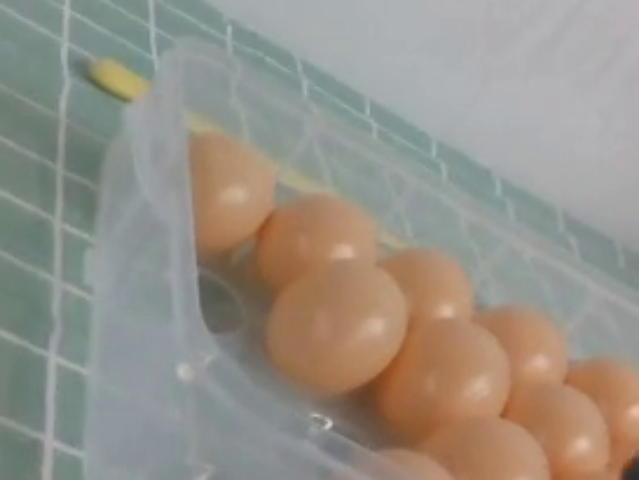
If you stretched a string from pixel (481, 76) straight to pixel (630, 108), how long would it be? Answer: The distance is about 118 mm.
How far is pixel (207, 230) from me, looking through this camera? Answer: It's roughly 598 mm from the lens.
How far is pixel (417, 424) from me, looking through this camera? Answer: That's 576 mm.
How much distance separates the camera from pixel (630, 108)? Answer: About 1083 mm from the camera.
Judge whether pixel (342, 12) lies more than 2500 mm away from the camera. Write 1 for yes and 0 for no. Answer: 0
